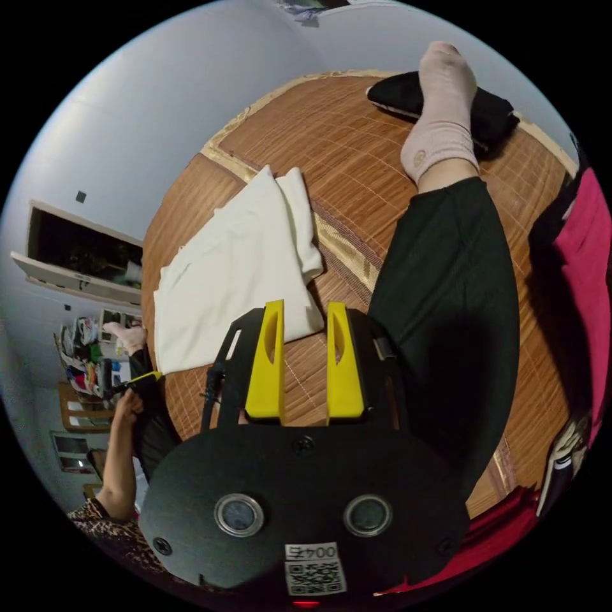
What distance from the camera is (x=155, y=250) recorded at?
2.826ft

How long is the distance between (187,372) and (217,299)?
0.915 feet

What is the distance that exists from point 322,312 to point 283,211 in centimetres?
23.1

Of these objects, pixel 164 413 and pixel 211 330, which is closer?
pixel 211 330

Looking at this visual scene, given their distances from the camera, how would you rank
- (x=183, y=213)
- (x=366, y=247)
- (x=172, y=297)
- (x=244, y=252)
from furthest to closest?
(x=183, y=213), (x=172, y=297), (x=244, y=252), (x=366, y=247)

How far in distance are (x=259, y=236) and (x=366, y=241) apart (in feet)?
0.754

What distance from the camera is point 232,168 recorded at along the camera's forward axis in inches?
21.85

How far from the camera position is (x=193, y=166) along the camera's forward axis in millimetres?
895

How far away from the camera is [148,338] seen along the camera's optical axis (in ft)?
2.293

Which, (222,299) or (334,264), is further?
(222,299)

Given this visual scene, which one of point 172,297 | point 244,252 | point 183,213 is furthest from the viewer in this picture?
point 183,213

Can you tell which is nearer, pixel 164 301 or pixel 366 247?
pixel 366 247

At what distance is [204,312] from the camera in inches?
16.08

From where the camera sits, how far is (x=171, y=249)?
0.692m

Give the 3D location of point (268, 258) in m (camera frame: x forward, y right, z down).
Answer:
(0.343, -0.078, -0.102)

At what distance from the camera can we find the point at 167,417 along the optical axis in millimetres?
531

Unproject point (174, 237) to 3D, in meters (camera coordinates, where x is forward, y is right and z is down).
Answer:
(0.699, -0.661, -0.358)

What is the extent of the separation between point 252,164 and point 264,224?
353 millimetres

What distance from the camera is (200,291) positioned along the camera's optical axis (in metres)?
0.436

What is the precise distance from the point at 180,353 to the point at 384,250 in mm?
582

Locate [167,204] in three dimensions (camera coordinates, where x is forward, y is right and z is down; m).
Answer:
(0.975, -1.080, -0.811)

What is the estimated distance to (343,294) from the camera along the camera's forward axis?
0.914 ft

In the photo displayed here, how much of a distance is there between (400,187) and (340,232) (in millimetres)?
150
